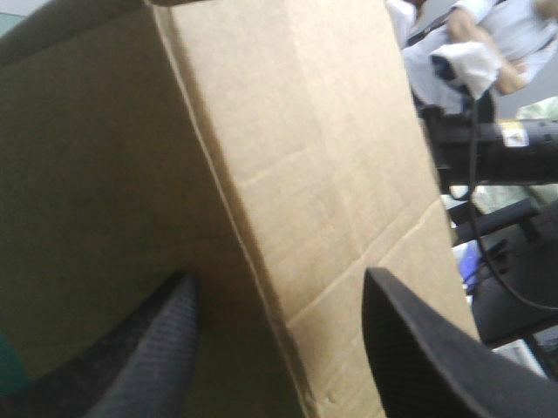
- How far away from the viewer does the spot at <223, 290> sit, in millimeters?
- Roughly 114 mm.
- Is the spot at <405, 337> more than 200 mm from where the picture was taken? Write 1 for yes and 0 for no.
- 0
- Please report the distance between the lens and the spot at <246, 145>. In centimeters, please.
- I'd estimate 11.3 cm.
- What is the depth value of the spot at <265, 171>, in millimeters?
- Close to 118 mm.
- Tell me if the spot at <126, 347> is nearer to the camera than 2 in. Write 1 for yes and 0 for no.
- 0
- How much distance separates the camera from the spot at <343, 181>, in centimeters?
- It's roughly 15.5 cm from the lens.
